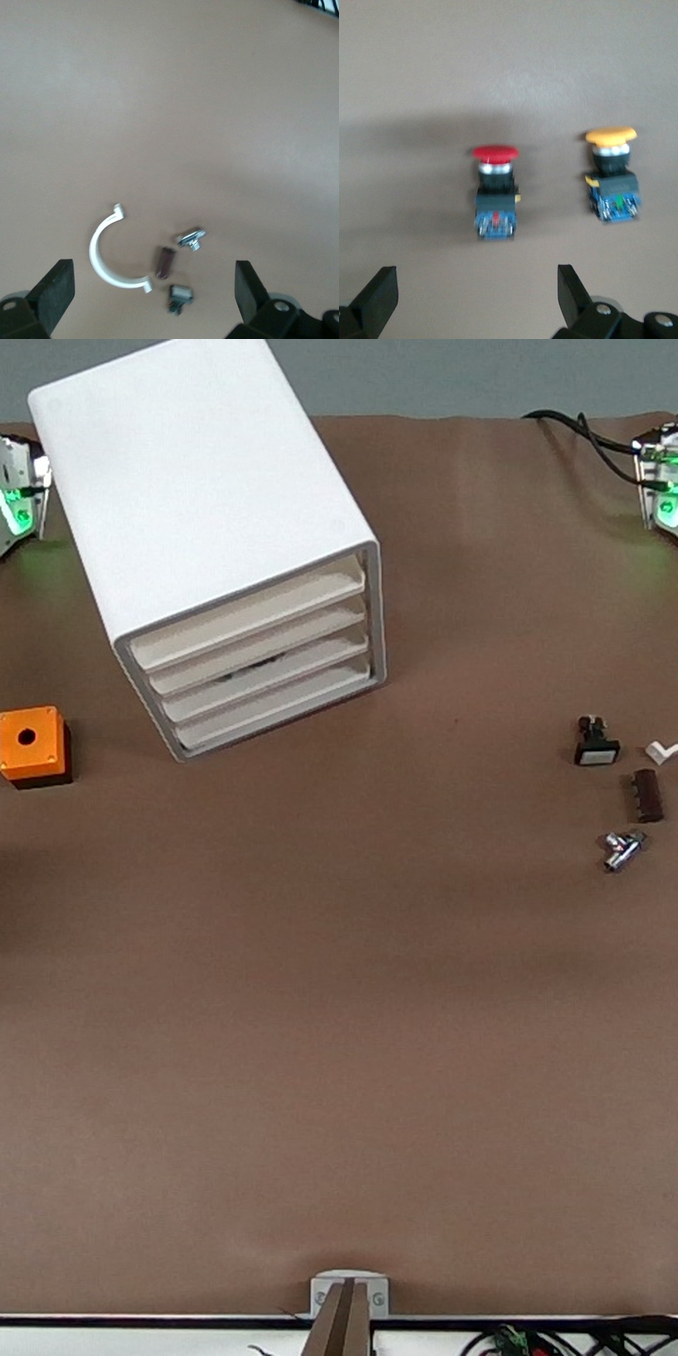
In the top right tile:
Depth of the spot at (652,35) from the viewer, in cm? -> Approximately 23.3 cm.
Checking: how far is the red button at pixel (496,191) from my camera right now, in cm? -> Approximately 23.0 cm.
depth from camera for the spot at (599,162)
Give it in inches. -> Approximately 9.1 in.
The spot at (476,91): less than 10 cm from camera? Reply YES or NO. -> NO.
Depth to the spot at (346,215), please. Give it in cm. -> Approximately 25.0 cm.
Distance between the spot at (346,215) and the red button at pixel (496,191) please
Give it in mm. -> Approximately 147 mm.
